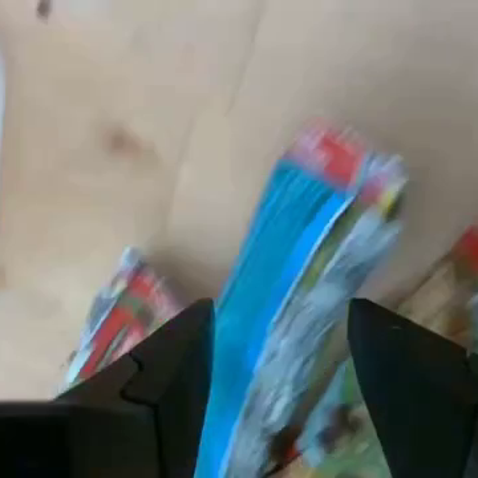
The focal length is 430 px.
Question: What do the fingertips have to move, sideways, up/down and forward/back, to reach the blue-and-red bar located at 307,279, in inches?
Answer: 0.3 inches to the right, 0.2 inches up and 0.4 inches forward.

